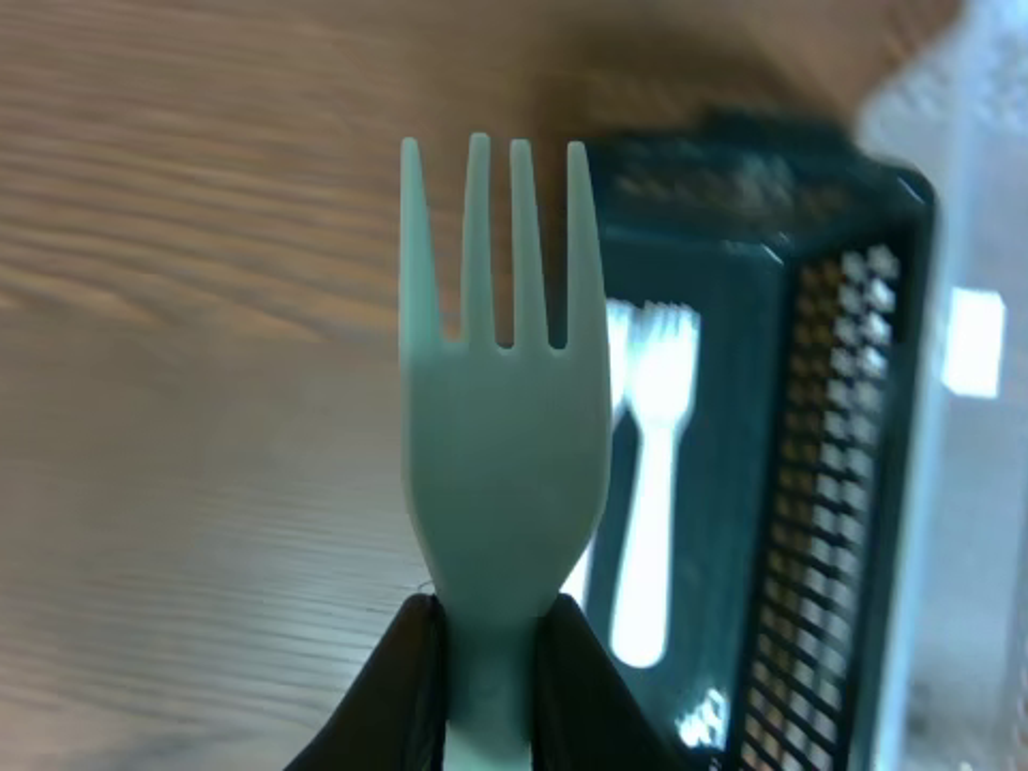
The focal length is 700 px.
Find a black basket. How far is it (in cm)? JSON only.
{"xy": [765, 228], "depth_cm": 30.0}
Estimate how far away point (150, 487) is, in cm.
31.3
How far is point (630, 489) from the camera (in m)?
0.32
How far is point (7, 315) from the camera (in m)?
0.31
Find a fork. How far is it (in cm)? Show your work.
Pixel: (662, 375)
Edge pixels: (634, 667), (668, 306)
Apparent size = √((668 − 634)² + (667 − 306)²) = 363 px
True size ≈ 16.5 cm
Depth = focal length × true size ÷ apparent size = 700 × 16.5 ÷ 363 = 31.8 cm
